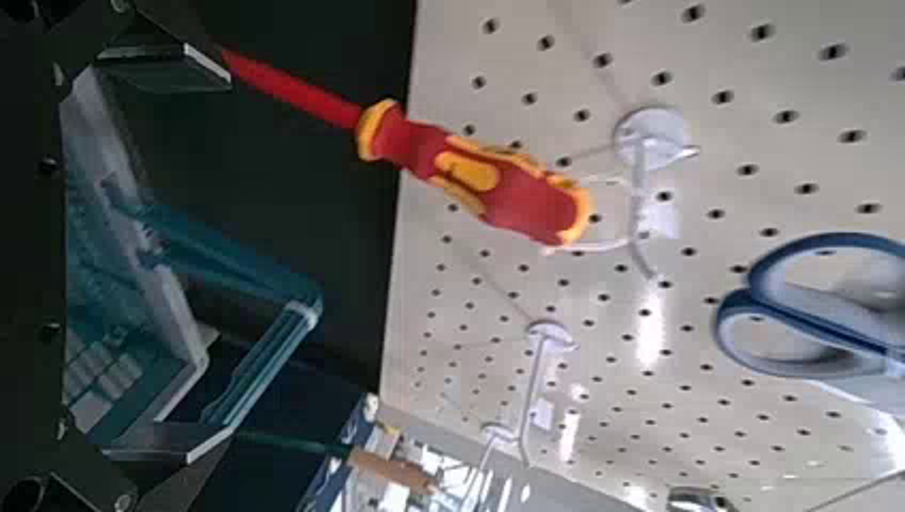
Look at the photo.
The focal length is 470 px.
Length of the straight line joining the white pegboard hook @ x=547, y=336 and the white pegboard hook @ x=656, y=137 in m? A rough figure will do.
0.17
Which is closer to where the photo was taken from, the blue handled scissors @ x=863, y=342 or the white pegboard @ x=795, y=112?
blue handled scissors
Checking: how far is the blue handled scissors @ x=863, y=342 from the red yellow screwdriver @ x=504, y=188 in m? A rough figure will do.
0.14
